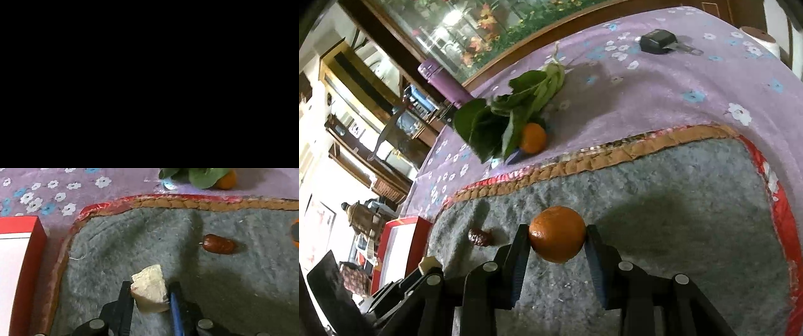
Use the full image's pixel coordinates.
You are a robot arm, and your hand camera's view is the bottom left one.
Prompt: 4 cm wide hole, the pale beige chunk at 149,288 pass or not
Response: Yes

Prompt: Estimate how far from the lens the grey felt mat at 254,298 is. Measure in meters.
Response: 0.137 m

